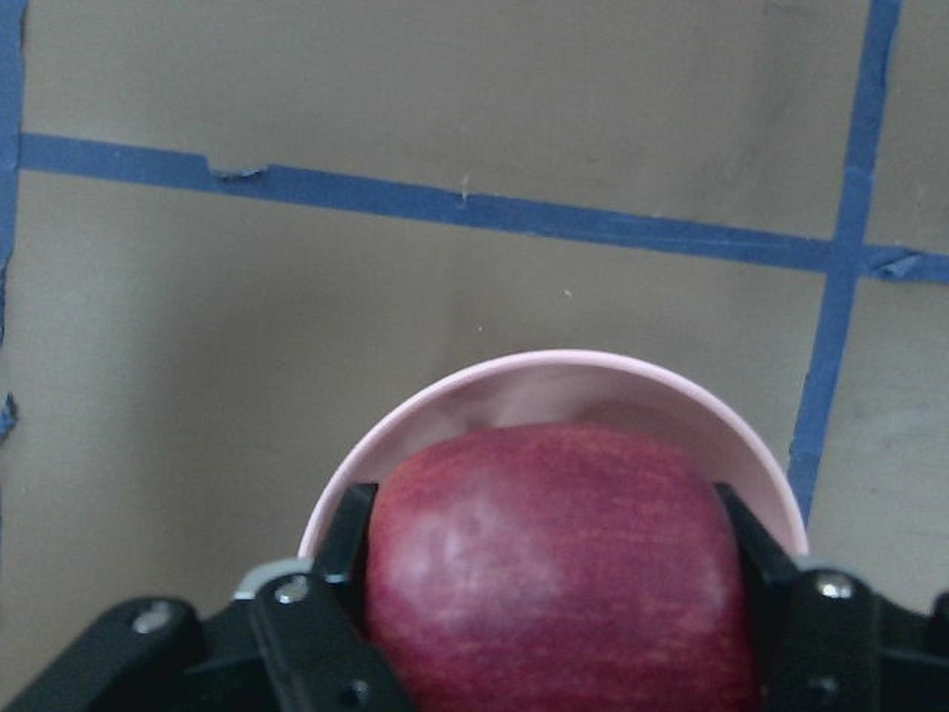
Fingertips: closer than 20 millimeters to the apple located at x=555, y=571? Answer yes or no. No.
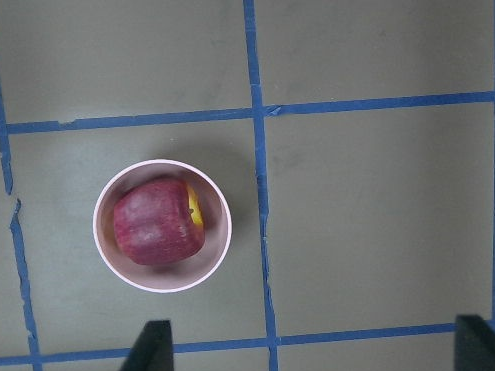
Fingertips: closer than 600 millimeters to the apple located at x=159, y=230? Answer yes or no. Yes.
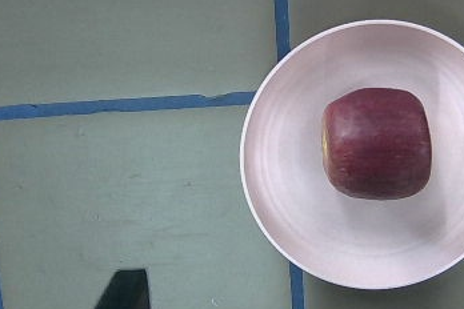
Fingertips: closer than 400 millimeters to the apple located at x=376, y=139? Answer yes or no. Yes.
